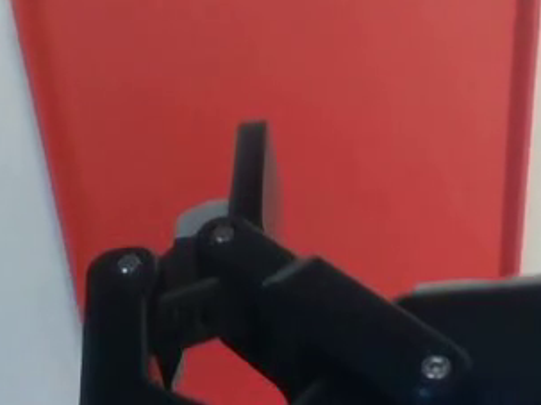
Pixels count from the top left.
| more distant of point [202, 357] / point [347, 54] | point [202, 357] |
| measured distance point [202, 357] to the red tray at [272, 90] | 19 centimeters |
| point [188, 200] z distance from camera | 62 centimeters |
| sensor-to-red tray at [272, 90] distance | 58 centimeters |
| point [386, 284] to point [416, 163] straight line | 8 centimeters |
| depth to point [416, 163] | 60 centimeters |
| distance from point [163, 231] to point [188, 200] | 3 centimeters |
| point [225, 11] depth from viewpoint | 56 centimeters |
